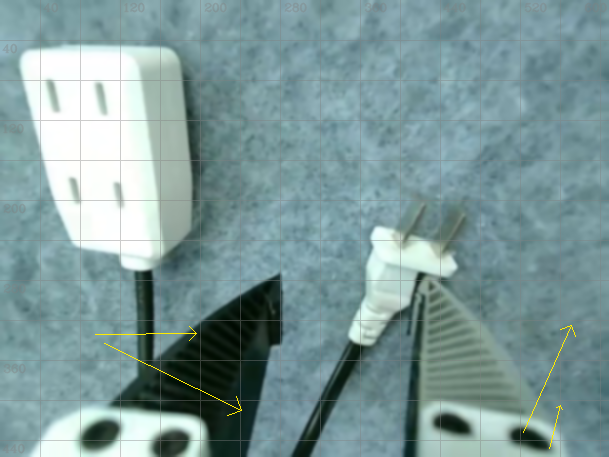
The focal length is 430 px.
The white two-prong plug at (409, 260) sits 0.137m from the camera.
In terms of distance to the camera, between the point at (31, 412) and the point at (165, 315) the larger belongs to the point at (31, 412).
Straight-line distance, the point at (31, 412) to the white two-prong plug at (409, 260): 0.177m.
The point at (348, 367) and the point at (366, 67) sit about 0.105m from each other.
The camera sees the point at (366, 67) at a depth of 0.121m.
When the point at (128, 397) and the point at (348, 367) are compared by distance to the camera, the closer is the point at (128, 397).
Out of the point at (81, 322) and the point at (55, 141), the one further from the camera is the point at (81, 322).
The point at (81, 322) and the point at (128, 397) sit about 0.101m from each other.
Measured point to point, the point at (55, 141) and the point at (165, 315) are 0.073m apart.
